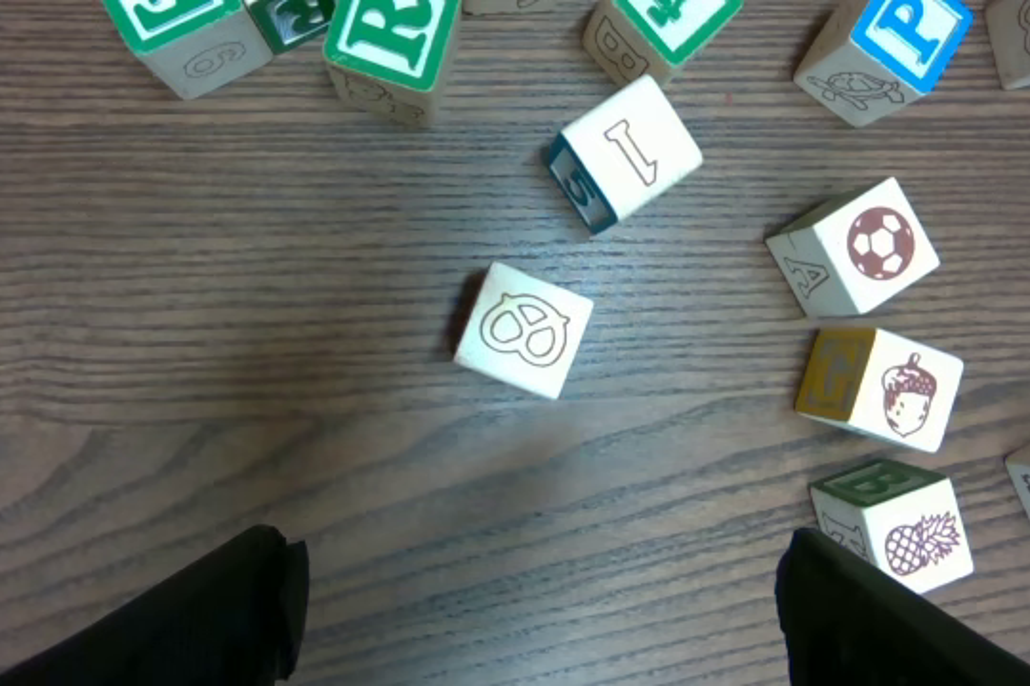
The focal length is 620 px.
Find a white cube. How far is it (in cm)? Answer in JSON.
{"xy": [529, 317], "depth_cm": 16.4}
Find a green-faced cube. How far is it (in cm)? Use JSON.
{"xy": [195, 39], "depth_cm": 15.7}
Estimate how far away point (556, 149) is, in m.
0.179
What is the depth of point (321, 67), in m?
0.187
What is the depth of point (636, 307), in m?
0.200
